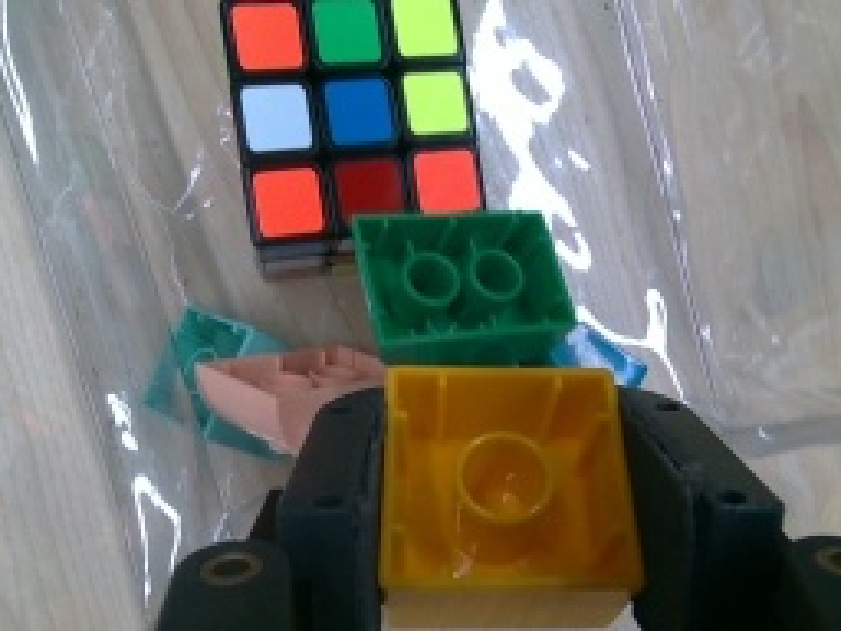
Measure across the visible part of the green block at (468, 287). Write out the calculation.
Physical size ≈ 4.6 cm
Opposite edges: (363, 287), (566, 287)
Size in pixels = 566 - 363 = 203 px
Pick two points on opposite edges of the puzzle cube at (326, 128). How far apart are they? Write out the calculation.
Physical size ≈ 5.4 cm
Opposite edges: (239, 139), (471, 111)
Size in pixels = √((471 - 239)² + (139 - 111)²) = 234 px
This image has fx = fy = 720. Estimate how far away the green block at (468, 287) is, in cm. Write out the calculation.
Distance from the camera = focal length · physical size / size in pixels = 720 · 4.6 / 203 = 16.3 cm
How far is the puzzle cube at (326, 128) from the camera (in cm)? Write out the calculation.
Distance from the camera = focal length · physical size / size in pixels = 720 · 5.4 / 234 = 16.6 cm
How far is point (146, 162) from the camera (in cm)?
20.7
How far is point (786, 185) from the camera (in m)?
0.253
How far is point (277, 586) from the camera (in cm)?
6.5
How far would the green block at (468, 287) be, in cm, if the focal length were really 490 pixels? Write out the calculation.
Distance from the camera = focal length · physical size / size in pixels = 490 · 4.6 / 203 = 11.1 cm
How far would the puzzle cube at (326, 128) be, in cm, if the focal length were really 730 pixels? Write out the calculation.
Distance from the camera = focal length · physical size / size in pixels = 730 · 5.4 / 234 = 16.8 cm
